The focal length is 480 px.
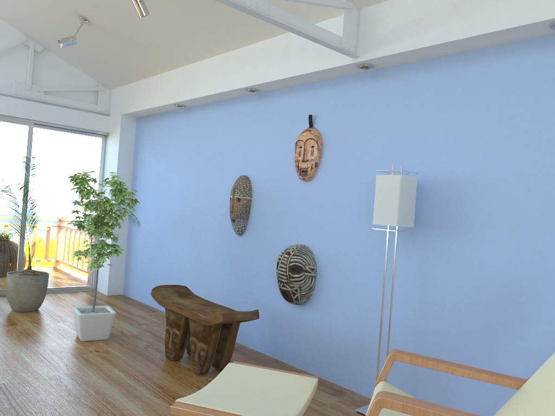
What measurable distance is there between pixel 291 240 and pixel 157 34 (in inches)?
89.9

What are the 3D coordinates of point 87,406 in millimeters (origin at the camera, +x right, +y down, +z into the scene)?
(-1076, 1125, 2721)

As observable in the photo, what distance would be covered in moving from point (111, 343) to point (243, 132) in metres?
2.11

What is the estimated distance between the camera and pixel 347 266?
337 cm

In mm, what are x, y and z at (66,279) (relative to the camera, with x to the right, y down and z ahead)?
(-2591, 882, 5900)

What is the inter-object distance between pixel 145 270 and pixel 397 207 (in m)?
3.61

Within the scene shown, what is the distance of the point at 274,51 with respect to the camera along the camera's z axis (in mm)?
3781

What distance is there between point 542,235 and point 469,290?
50 cm

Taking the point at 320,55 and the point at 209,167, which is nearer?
the point at 320,55

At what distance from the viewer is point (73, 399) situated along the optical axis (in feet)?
9.19

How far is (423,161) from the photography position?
298cm

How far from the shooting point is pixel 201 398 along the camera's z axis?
195 cm

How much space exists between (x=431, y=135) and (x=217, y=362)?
84.5 inches

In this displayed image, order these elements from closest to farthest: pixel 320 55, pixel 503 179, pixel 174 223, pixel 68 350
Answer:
pixel 503 179, pixel 320 55, pixel 68 350, pixel 174 223

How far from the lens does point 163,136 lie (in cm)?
544

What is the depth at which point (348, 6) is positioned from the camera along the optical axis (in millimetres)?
3067

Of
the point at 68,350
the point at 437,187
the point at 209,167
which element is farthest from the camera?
the point at 209,167

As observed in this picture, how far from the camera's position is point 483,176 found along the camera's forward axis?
2.69m

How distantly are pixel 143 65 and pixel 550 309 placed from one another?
4.38 metres

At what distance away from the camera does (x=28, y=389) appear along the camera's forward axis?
2889 millimetres

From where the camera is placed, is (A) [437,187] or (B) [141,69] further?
(B) [141,69]

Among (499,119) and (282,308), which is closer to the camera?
(499,119)

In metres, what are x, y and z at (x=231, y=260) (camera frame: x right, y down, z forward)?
(-0.42, 0.47, 4.36)
